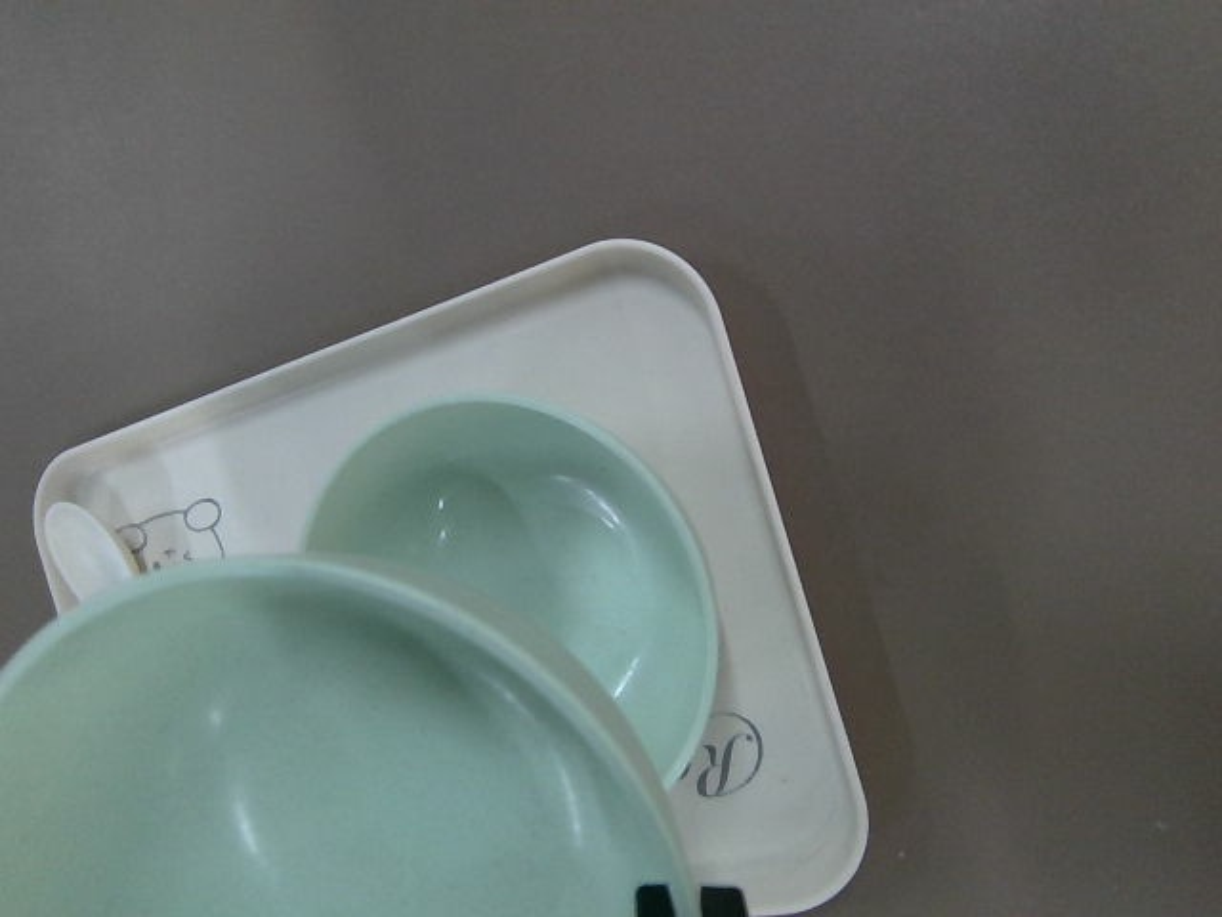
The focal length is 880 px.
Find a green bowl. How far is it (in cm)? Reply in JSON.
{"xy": [506, 497], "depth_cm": 29.4}
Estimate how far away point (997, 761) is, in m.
0.266
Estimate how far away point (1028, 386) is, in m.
0.253
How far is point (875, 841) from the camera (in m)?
0.280
